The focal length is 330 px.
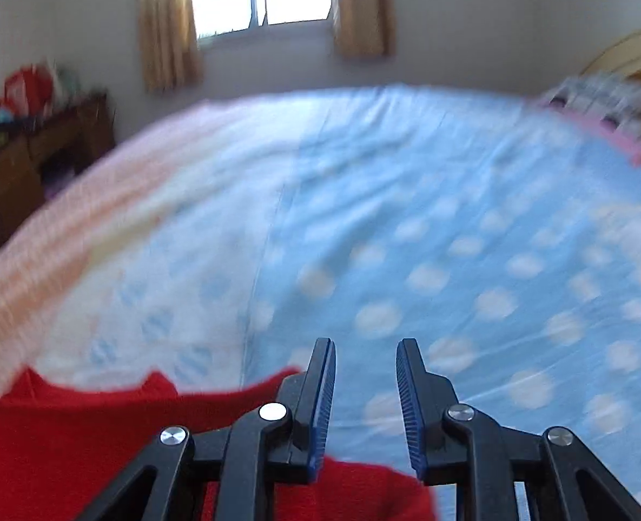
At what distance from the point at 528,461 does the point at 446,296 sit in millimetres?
180

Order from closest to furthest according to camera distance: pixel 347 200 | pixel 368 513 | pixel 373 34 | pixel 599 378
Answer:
pixel 368 513 → pixel 599 378 → pixel 347 200 → pixel 373 34

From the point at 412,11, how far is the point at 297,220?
1748 millimetres

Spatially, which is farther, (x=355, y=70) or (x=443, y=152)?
(x=355, y=70)

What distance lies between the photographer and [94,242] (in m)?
0.332

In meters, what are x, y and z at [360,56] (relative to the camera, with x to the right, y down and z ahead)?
(0.180, -1.077, 1.514)

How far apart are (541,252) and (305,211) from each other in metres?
0.235

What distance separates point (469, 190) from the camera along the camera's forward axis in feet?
1.171

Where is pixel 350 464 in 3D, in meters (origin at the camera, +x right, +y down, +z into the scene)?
(0.012, 0.100, 0.141)

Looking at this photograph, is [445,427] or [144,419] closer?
[445,427]

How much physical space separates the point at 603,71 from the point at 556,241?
141.5 centimetres

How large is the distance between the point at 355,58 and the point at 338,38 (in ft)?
0.523

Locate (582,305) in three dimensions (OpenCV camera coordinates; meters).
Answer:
(0.196, 0.035, 0.192)

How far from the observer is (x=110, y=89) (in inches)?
64.20

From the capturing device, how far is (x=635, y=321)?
16.7 cm

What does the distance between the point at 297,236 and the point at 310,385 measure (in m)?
0.226

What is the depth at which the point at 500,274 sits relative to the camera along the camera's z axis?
23.7 centimetres

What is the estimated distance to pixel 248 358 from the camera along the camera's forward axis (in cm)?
20.1

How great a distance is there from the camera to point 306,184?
0.402m

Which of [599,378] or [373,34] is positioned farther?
[373,34]

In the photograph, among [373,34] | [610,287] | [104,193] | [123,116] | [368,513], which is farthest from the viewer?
[123,116]

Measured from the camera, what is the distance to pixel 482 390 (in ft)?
0.538

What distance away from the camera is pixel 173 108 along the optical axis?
175.3cm
